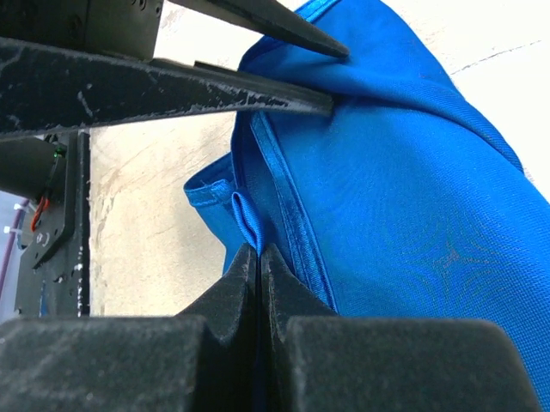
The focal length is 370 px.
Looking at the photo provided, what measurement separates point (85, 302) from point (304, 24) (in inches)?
9.88

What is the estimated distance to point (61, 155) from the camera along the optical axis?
1.217 feet

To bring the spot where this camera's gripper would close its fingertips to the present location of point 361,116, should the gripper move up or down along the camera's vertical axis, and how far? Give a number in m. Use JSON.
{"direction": "up", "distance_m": 0.053}

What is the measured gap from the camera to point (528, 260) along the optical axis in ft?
0.320

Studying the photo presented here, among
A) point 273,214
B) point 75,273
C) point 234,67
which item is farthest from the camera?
point 75,273

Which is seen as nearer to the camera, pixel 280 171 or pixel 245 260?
pixel 245 260

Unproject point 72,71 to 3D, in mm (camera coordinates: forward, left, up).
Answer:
(85, 47, 31)

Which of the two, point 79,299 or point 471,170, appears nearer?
point 471,170

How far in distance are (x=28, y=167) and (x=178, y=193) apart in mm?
213

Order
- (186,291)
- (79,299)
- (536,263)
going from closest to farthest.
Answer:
(536,263) → (186,291) → (79,299)

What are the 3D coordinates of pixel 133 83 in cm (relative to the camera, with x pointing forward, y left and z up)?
(10.0, 3.8, 3.3)

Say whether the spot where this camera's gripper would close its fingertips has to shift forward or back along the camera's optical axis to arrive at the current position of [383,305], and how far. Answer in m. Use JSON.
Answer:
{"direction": "back", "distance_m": 0.026}

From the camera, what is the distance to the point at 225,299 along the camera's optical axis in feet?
0.287

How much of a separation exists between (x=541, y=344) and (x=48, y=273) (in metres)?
0.361

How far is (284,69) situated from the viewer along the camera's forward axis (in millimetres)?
162

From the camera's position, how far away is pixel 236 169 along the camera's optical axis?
0.168 metres

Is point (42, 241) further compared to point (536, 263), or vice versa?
point (42, 241)

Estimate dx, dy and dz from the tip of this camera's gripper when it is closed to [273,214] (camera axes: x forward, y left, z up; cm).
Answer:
(0.8, -0.6, 1.4)

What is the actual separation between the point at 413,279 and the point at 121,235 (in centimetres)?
21.4

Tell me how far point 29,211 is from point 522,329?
0.456m

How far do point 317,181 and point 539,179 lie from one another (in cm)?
7.4

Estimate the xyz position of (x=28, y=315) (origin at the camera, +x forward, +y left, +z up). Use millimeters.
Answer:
(324, 222, -99)

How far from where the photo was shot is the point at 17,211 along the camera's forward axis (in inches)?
17.23

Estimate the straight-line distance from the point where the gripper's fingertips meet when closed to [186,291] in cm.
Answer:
6.9

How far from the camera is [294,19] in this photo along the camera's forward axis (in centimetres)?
12.6

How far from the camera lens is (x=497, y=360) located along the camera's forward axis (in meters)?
0.032

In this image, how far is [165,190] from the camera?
24.5 cm
